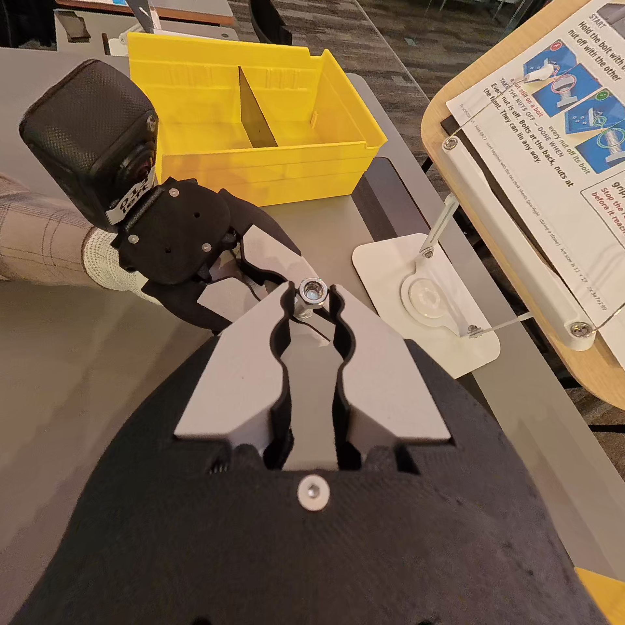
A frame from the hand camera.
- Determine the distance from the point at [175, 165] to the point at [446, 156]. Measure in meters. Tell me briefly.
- That's roughly 0.273 meters.
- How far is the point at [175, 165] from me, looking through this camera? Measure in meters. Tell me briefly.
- It's roughly 0.279 meters from the lens.
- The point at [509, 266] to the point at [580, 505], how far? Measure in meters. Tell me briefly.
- Close to 0.330 meters.
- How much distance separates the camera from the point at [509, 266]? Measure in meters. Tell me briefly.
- Somewhere near 0.229 meters.
